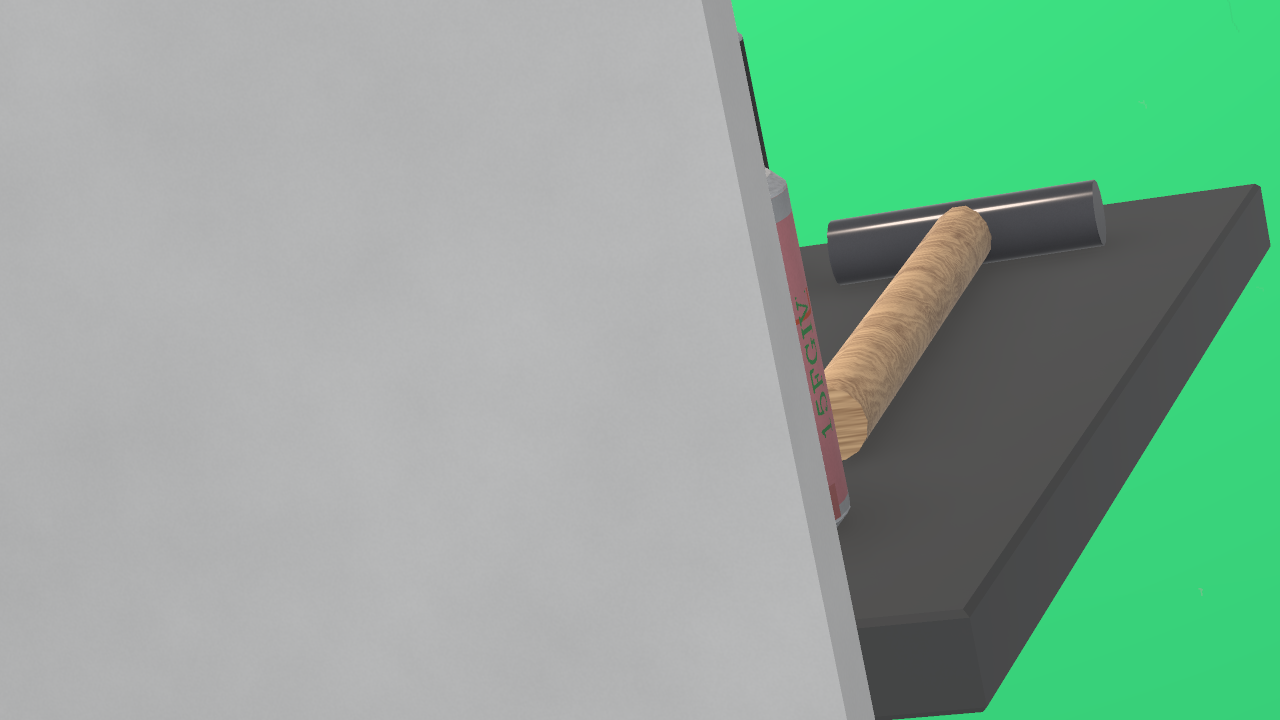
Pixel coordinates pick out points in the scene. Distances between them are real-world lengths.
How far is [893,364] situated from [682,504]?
383 mm

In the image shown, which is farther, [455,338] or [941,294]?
[941,294]

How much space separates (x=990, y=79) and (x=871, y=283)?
45.0 centimetres

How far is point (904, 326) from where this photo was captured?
1.169m

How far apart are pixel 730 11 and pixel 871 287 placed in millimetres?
616

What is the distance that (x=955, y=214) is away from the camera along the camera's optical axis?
133.1 centimetres

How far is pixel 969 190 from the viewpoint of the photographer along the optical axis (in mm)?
1804

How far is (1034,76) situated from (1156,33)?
0.070 meters

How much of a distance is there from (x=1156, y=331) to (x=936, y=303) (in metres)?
0.085

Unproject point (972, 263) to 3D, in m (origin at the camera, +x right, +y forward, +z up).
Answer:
(0.129, 1.291, 0.038)

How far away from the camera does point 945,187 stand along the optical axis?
1.808 m

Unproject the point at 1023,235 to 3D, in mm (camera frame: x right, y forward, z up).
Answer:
(154, 1335, 50)

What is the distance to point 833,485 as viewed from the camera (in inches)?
39.38

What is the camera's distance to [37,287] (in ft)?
2.616

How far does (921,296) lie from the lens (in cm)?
120.8

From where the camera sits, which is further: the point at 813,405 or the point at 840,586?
the point at 813,405

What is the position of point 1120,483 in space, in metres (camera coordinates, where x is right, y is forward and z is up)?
(0.158, 1.091, -0.041)

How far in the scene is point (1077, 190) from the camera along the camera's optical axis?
133.1cm

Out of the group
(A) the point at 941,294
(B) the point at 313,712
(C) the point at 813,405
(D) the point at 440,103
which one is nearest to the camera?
(D) the point at 440,103

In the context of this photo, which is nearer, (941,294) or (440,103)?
(440,103)

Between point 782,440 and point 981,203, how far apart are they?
61.2 centimetres

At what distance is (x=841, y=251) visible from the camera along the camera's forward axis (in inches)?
53.36

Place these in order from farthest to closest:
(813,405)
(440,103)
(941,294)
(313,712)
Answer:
(941,294), (813,405), (313,712), (440,103)
